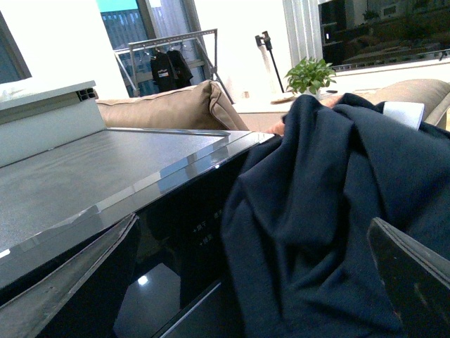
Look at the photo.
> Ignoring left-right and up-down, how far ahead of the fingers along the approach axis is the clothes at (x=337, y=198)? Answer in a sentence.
Moving straight along its axis, the tool tip reaches the level of the clothes at (x=337, y=198) after 6.7 cm.
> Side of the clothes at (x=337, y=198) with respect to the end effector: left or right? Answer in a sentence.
Relative to my fingers, the clothes at (x=337, y=198) is on my right.
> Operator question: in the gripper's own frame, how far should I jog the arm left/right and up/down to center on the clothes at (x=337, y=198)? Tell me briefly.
Shift 6.2 cm right and 3.6 cm down.
